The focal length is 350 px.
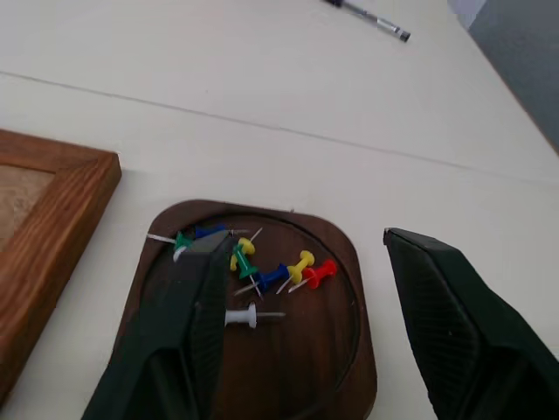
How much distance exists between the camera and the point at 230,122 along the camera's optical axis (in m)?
0.226

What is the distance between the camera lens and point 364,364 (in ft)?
0.441

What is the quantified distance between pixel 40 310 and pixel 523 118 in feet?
1.378

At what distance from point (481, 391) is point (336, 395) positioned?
0.075 meters

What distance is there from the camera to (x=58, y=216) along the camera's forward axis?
13.7 cm

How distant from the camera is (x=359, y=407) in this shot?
0.124m

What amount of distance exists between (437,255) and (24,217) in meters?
0.150

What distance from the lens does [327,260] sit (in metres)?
0.162

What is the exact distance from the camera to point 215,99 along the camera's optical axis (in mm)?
237

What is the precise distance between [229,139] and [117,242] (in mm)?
94

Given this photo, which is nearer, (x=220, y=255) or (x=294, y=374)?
(x=220, y=255)

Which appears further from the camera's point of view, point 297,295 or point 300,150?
point 300,150

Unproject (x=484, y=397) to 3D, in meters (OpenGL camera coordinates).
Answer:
(0.038, -0.034, -0.061)

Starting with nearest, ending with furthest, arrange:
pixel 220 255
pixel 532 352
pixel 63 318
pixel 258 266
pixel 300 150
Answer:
pixel 532 352 < pixel 220 255 < pixel 63 318 < pixel 258 266 < pixel 300 150

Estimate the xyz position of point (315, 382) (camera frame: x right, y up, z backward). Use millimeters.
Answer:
(15, -65, -128)

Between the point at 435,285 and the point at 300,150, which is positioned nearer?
the point at 435,285

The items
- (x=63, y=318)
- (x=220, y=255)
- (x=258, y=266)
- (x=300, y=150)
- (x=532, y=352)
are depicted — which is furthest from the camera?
(x=300, y=150)

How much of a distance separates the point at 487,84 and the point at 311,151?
10.79 inches

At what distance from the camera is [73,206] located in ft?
0.466

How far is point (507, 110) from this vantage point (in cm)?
34.2

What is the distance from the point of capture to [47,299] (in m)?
0.122

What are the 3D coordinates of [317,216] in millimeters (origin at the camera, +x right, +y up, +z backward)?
(22, -3, -179)

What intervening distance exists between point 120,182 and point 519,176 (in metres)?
0.290
